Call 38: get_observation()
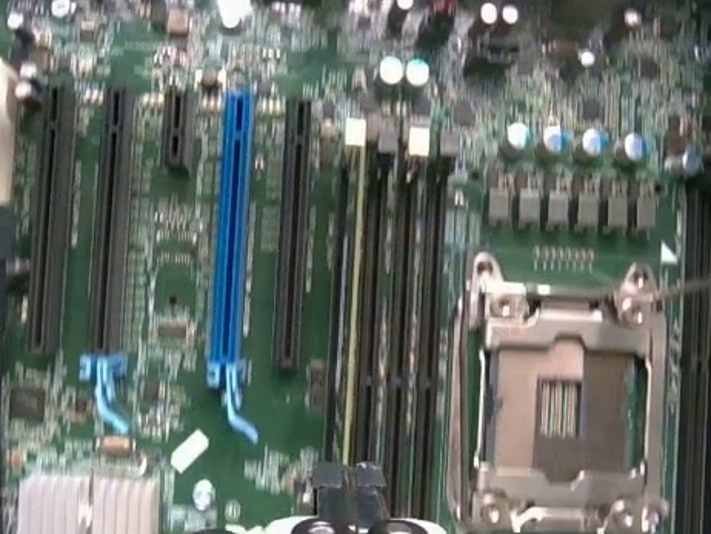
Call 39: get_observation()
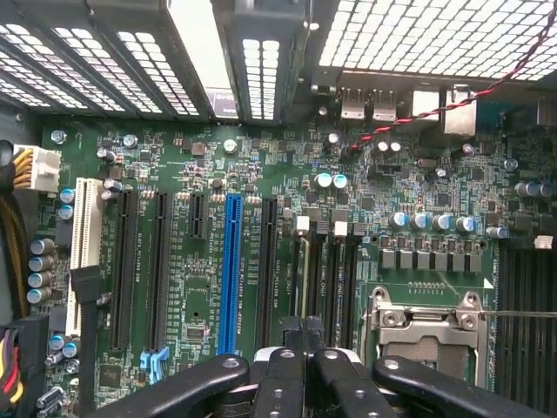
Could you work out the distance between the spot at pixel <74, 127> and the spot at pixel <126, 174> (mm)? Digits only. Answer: 42
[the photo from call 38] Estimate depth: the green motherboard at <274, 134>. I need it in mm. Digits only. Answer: 210
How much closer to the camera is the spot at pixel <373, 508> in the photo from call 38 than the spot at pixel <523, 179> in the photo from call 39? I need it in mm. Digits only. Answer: 81
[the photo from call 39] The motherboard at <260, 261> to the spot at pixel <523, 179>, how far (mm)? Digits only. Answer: 168
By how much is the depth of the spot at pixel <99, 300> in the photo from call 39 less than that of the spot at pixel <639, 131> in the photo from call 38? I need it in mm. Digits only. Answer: 39
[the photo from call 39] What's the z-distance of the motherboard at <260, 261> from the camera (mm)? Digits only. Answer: 193
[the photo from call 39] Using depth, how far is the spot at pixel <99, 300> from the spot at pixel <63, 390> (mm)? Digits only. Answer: 61
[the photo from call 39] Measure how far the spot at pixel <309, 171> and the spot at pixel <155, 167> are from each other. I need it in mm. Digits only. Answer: 91
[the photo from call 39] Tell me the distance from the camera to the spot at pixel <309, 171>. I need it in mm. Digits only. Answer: 203
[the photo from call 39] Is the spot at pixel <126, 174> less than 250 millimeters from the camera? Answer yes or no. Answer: Yes.
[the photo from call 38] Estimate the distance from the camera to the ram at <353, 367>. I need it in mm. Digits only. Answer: 206
